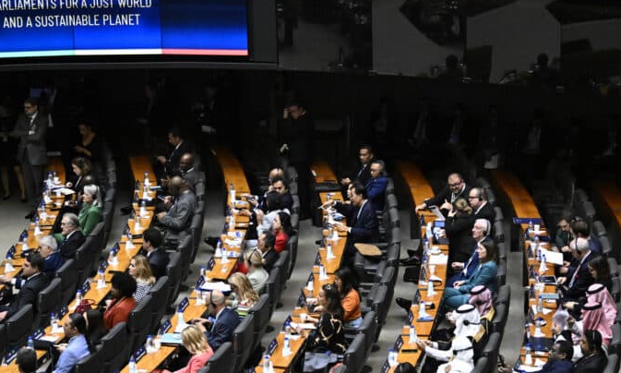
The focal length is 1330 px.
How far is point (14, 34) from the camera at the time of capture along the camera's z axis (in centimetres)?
1758

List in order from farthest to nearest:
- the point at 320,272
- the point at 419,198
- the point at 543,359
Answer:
the point at 419,198 → the point at 320,272 → the point at 543,359

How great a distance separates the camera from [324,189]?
16.4 meters

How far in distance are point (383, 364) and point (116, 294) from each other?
103 inches

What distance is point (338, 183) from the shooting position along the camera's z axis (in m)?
16.9

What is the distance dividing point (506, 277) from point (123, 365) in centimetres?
429

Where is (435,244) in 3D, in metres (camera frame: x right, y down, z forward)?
(1.35, 0.62, 14.38)

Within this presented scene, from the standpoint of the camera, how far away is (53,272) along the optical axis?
14.1 meters

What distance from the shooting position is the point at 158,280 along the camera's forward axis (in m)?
13.4

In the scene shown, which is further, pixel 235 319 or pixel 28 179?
pixel 28 179

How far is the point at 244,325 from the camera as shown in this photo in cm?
1203

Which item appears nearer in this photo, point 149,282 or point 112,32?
point 149,282

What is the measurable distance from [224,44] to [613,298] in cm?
703

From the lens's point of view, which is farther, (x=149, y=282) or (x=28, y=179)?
(x=28, y=179)

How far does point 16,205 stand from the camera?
61.0ft

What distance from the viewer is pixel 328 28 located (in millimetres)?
17269

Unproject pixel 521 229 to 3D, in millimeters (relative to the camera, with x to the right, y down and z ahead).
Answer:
(2461, 500, 15492)

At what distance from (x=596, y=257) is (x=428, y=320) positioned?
166cm

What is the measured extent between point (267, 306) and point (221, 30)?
18.8ft

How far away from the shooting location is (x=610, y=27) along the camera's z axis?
14.5 meters

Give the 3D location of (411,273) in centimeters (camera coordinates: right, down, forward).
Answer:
(109, 94, 1437)

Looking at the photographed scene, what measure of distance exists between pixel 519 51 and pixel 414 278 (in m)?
3.15

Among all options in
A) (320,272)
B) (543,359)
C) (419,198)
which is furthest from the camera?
(419,198)
